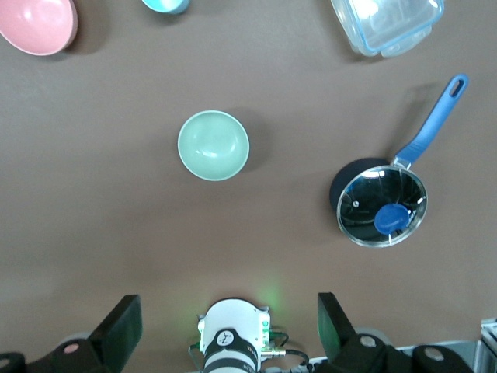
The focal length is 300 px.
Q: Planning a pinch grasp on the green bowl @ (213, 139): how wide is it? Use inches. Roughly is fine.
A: 5 inches
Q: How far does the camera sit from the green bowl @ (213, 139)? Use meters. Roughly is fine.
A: 0.61 meters
